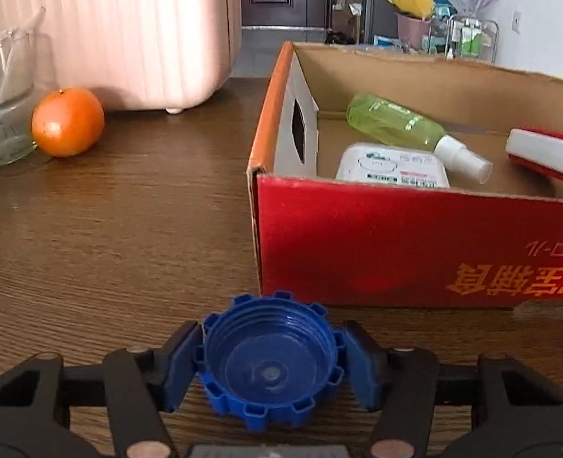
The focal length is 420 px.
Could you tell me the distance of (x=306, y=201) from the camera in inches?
6.02

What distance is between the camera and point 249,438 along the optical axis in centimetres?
13.8

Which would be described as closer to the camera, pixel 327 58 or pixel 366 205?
pixel 366 205

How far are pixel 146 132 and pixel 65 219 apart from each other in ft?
0.419

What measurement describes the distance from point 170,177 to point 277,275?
0.142 metres

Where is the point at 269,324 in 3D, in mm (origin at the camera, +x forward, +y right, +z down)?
(154, -5, 36)

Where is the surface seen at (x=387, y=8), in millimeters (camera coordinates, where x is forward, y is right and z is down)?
(2429, 707, -1453)

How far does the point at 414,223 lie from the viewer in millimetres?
155

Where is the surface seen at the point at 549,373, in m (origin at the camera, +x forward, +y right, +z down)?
(0.156, 0.125, 0.067)

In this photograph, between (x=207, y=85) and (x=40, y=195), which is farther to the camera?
(x=207, y=85)

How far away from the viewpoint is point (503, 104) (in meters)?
0.337

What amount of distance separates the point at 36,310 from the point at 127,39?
0.804 feet

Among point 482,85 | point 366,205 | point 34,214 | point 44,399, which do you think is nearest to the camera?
point 44,399

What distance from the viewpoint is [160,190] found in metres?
0.272

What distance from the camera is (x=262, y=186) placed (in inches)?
5.94

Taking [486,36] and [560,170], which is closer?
[560,170]

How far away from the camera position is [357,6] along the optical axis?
305.1 cm

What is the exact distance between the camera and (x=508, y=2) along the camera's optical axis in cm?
143.8

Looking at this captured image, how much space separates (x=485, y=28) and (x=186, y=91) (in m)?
1.752

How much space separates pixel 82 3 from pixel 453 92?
0.336 meters

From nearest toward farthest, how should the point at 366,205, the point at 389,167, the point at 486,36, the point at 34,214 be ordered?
the point at 366,205
the point at 389,167
the point at 34,214
the point at 486,36

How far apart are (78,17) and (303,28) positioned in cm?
433.2

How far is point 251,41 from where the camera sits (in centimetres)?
374.4
